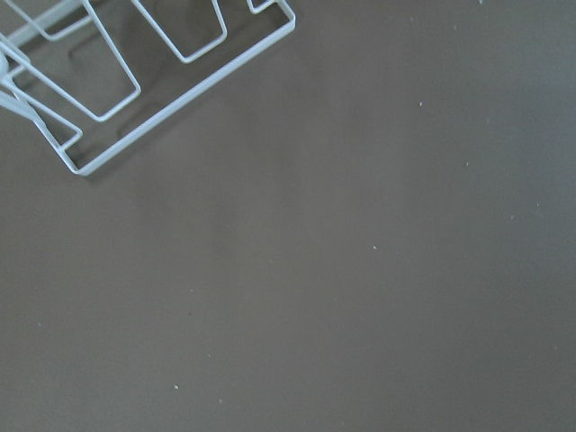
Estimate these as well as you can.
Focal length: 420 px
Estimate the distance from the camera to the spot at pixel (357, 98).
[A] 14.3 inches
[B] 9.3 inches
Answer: [A] 14.3 inches
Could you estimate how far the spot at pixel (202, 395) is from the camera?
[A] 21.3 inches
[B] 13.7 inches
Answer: [B] 13.7 inches
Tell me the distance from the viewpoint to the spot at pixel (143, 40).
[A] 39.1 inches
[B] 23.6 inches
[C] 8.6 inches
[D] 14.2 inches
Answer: [D] 14.2 inches
